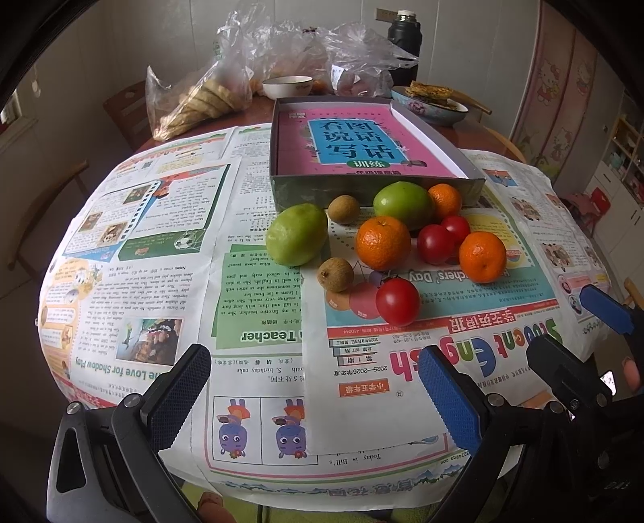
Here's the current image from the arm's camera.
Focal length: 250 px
(1) Measure the width of the green fruit at (296, 235) from the image. Answer in a sentence.
Solution: The green fruit at (296, 235) measures 5.0 centimetres across.
(2) how far away is the orange at (383, 240) from the green fruit at (296, 235)
Answer in a sentence.
Solution: A straight line from the green fruit at (296, 235) to the orange at (383, 240) would be 5.8 centimetres long.
(3) depth from camera for the orange at (383, 240)
Answer in a sentence.
Solution: From the viewpoint of this photo, the orange at (383, 240) is 16.2 centimetres away.
